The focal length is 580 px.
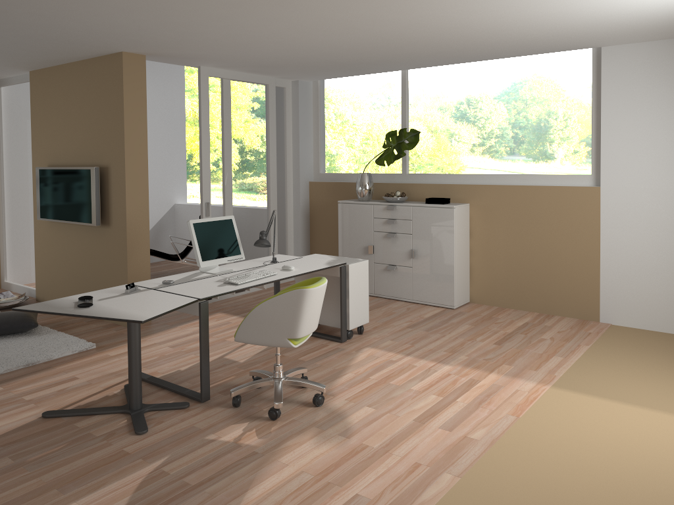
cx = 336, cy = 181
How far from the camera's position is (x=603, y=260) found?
5526 millimetres

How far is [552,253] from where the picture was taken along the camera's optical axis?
5.81 metres

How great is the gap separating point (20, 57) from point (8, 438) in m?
3.80

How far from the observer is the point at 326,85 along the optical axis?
762 centimetres

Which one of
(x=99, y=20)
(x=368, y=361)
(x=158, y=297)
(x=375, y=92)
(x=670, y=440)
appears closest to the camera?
(x=670, y=440)

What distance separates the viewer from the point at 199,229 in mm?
4557

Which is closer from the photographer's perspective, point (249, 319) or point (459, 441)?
point (459, 441)

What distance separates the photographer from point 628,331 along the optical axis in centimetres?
527

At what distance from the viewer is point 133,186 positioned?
5.57 metres

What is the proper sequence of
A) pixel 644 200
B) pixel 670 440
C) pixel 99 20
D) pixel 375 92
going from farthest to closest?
pixel 375 92 → pixel 644 200 → pixel 99 20 → pixel 670 440

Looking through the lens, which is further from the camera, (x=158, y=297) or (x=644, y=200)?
(x=644, y=200)

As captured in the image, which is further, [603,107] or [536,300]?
[536,300]

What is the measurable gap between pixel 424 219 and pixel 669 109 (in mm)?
2517

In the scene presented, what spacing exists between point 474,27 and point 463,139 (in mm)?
2043

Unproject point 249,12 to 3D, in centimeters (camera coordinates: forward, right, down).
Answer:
(408, -62, -119)

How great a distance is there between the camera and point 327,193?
7.52 m

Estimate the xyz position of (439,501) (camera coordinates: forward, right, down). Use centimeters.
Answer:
(268, 47, 148)

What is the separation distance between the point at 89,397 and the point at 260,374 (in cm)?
116

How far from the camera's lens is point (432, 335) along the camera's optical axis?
5.19 m

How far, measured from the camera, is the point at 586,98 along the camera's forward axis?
5.67 m

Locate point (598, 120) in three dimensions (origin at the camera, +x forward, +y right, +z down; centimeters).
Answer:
(559, 253, -59)

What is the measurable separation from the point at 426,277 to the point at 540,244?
123 cm

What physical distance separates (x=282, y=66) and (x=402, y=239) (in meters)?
2.34
